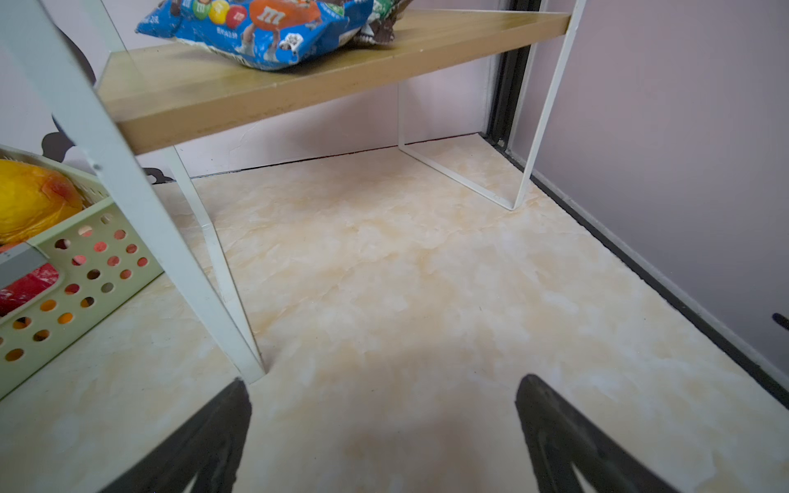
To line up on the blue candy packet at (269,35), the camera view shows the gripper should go up.
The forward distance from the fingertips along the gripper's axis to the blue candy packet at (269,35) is 8 centimetres.
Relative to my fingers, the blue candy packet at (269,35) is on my left.
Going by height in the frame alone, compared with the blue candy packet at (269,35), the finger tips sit lower.
